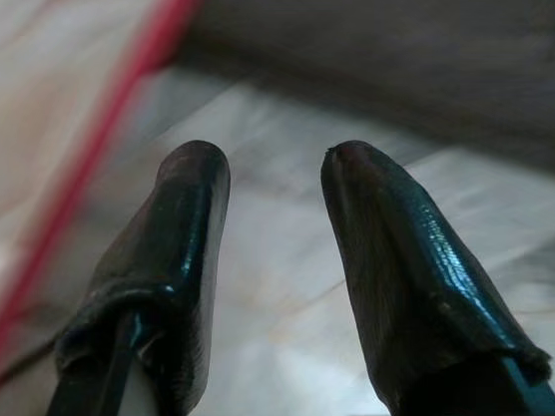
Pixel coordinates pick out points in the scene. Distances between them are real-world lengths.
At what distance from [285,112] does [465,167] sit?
397mm

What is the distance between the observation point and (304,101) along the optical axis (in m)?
0.836

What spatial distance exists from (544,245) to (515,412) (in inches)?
36.91

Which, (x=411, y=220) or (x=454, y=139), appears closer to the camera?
(x=411, y=220)

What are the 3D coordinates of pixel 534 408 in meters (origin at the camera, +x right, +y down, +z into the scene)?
(0.040, 0.031, 0.062)

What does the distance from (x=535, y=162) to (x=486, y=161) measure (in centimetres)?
10.4

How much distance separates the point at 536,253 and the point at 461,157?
0.254m

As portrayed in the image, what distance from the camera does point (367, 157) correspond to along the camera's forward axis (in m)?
0.083

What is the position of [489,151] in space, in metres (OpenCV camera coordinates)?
(0.448, -0.120, 0.848)

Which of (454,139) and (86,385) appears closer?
(86,385)

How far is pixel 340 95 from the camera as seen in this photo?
0.838 m

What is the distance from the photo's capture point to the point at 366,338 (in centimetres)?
7.2

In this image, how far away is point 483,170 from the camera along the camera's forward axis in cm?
85.0

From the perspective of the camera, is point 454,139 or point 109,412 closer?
point 109,412

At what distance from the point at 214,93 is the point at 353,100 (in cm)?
29.0

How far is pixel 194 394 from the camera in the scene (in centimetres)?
7.7

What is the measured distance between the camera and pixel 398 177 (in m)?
0.075

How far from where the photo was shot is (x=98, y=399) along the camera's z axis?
2.65 inches

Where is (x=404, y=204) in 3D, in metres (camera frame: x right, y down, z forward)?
(0.021, -0.001, 0.067)

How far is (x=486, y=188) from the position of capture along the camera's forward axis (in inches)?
33.34
